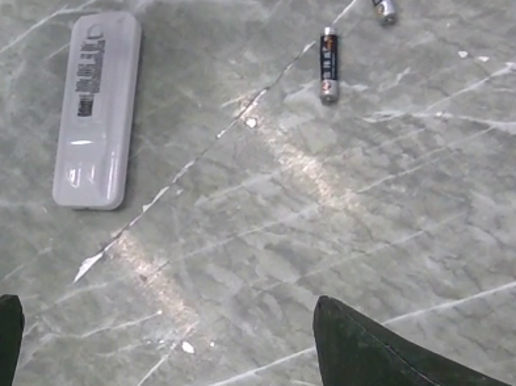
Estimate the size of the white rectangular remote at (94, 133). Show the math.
Actual span ≈ 13.2 cm
Endpoints: (86, 208), (108, 12)
Span in the image = sqrt((108 - 86)^2 + (208 - 12)^2) = 197 px
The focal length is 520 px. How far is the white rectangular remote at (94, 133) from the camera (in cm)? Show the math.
Distance from the camera = focal length * actual span / span in the image = 520 * 13.2 / 197 = 34.8 cm
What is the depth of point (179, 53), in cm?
34.1
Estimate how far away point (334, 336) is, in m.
0.130
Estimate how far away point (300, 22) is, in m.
0.315
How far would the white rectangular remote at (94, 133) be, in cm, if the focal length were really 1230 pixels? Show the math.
Distance from the camera = focal length * actual span / span in the image = 1230 * 13.2 / 197 = 82.4 cm
